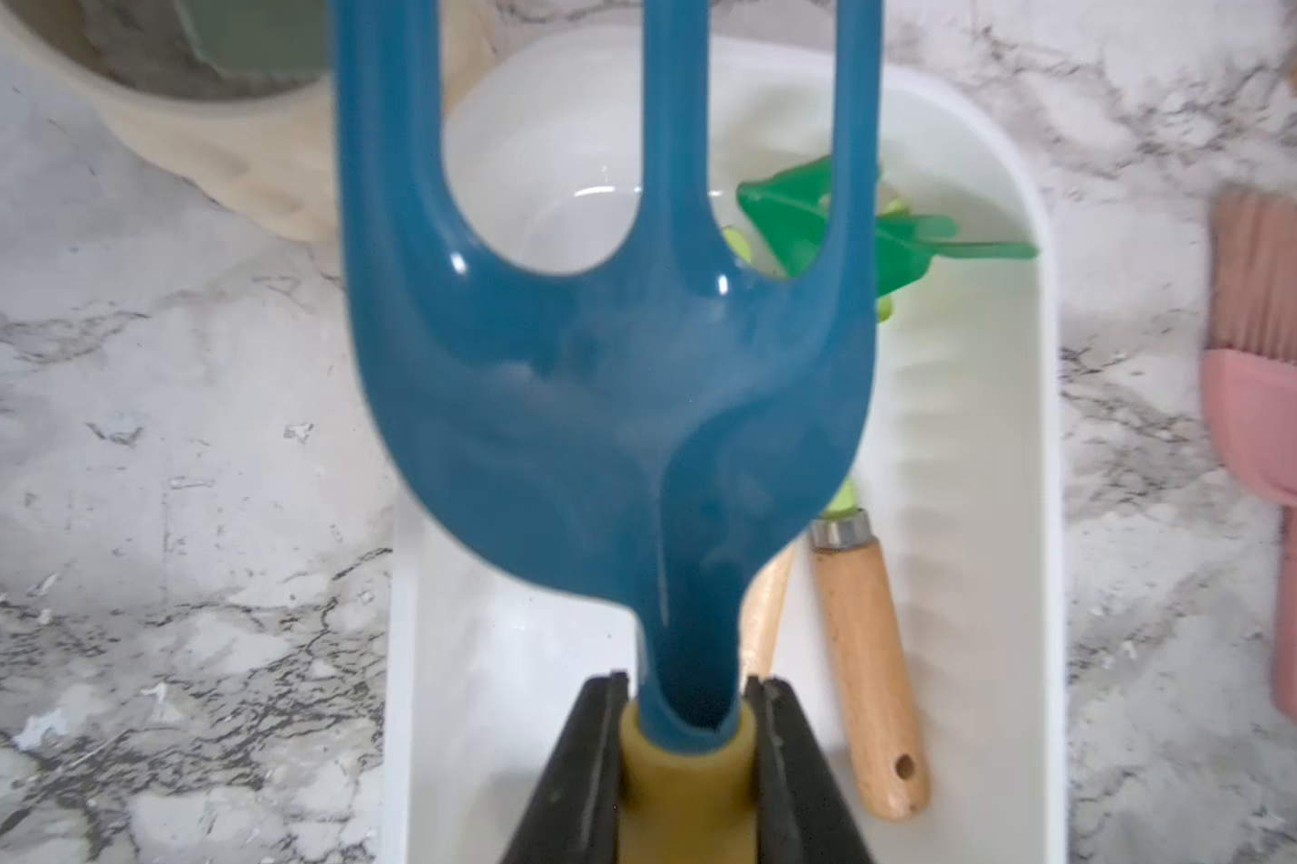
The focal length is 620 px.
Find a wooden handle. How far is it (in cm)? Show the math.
Location: (868, 660)
Endpoints: (838, 689), (908, 674)
Span in the image = sqrt((908 - 838)^2 + (689 - 674)^2) = 72 px
Physical span ≈ 2.2 cm
Depth = focal length * physical span / span in the image = 620 * 2.2 / 72 = 18.9 cm
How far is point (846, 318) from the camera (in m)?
0.088
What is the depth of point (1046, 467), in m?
0.160
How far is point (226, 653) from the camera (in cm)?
18.1
